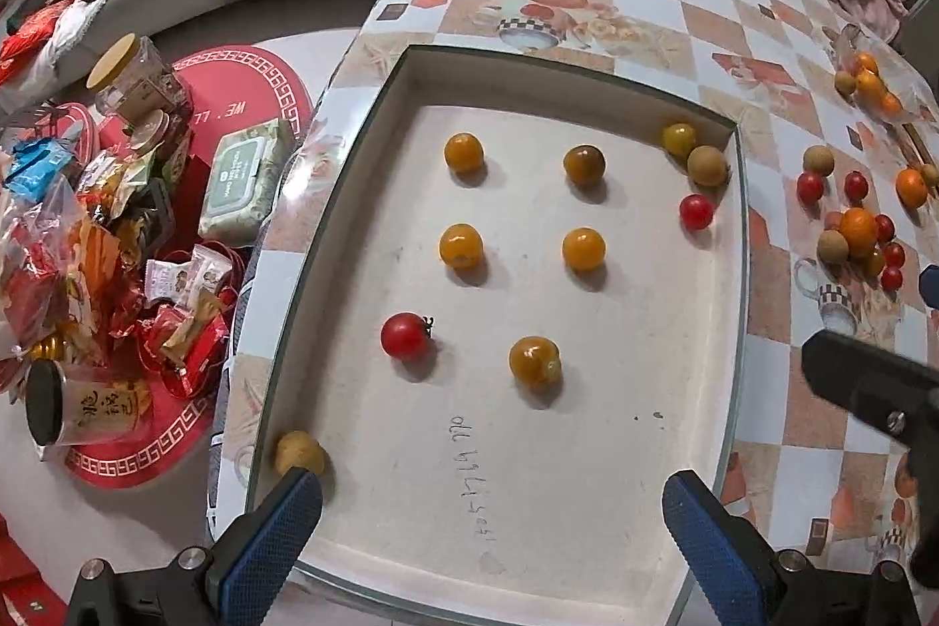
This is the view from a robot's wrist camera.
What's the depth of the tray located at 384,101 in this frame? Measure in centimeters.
19.6 cm
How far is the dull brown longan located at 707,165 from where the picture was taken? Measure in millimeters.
195 mm
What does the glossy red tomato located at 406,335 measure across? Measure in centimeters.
2.3 cm
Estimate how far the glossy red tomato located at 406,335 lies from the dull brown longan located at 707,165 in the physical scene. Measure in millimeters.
191 mm
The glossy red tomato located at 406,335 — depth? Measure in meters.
0.180 m
